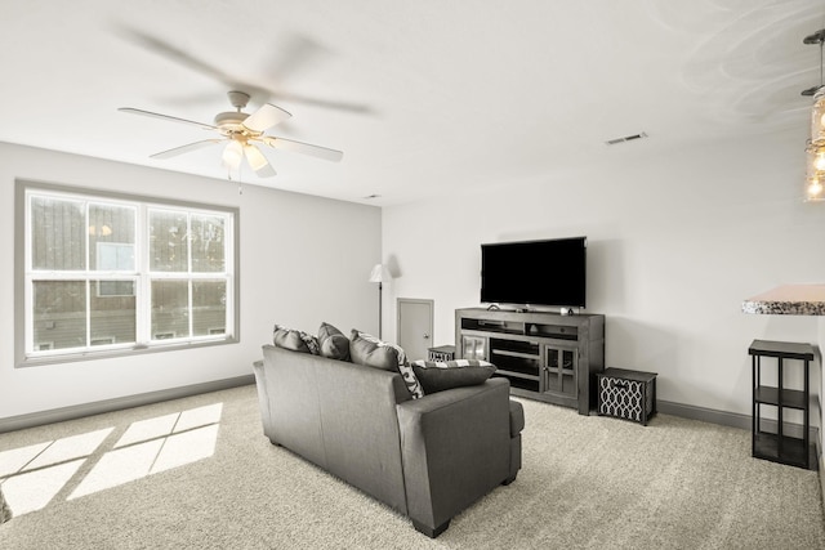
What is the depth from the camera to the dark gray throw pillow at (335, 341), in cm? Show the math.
Edges: (330, 324), (330, 358)
Actual size across the line of sight ≈ 22.2 cm
Size in pixels = 358 - 324 = 34 px
Focal length ≈ 440 px
Depth = focal length · actual size / size in pixels = 440 · 22.2 / 34 = 287.3 cm
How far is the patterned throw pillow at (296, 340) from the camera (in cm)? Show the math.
Edges: (272, 335), (319, 346)
Actual size across the line of sight ≈ 33.8 cm
Size in pixels = √((319 - 272)² + (346 - 335)²) = 48 px
Depth = focal length · actual size / size in pixels = 440 · 33.8 / 48 = 309.8 cm
